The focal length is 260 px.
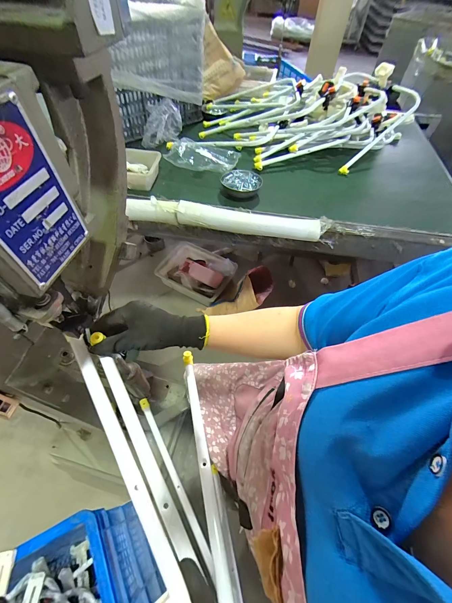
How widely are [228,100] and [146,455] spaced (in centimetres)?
164.7

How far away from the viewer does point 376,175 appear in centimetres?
109.9

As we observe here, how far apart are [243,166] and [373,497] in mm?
1123

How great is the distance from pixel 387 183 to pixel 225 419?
3.654 feet

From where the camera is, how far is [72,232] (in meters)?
0.22

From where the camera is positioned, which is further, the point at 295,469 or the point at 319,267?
the point at 319,267

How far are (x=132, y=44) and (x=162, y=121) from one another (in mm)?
276

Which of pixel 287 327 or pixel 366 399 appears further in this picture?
pixel 287 327

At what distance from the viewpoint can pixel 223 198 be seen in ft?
3.09

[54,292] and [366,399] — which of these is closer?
[366,399]

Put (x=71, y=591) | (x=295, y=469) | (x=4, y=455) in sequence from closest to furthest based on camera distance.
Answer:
(x=295, y=469) < (x=71, y=591) < (x=4, y=455)

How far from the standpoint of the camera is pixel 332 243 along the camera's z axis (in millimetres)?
880

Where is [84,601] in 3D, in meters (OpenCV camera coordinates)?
(-0.416, 0.885, 0.758)

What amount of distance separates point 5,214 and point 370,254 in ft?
3.24

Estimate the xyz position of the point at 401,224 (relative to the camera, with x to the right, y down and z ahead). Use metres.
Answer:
(0.735, -0.320, 1.074)

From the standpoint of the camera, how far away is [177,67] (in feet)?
3.52

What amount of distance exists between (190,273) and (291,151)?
0.90m

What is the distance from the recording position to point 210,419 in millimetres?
681

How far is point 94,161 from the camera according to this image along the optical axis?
0.26m

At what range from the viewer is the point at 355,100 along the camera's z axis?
1.11 m

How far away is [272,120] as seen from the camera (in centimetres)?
112.4

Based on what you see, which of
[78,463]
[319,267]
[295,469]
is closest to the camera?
[295,469]

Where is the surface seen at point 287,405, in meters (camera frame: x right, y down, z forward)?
(0.057, 0.095, 0.234)
